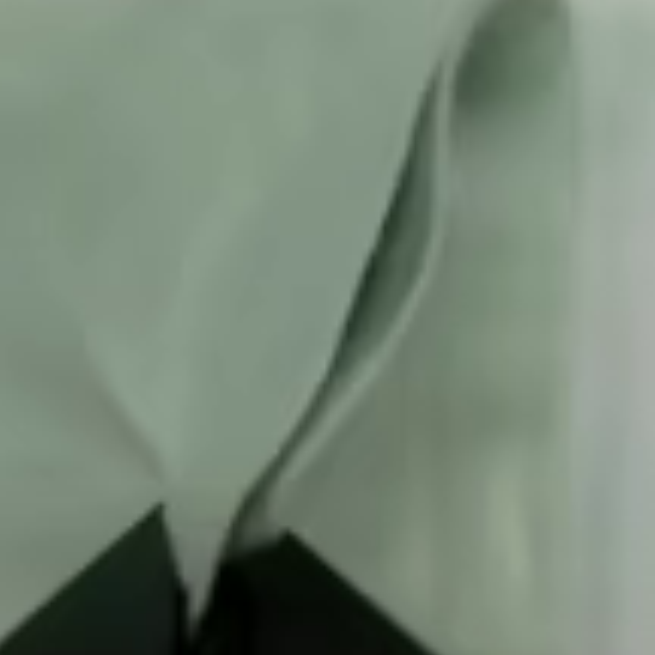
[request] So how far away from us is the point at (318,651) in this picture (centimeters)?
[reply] Depth: 14.4 cm.
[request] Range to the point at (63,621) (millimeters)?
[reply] It's about 149 mm away.
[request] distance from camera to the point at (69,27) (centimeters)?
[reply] Depth: 26.0 cm.
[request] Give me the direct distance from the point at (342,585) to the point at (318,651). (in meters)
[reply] Best guess: 0.020 m.
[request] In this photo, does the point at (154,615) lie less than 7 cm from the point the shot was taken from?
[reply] No.
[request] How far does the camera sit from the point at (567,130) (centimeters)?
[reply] 23.2 cm.
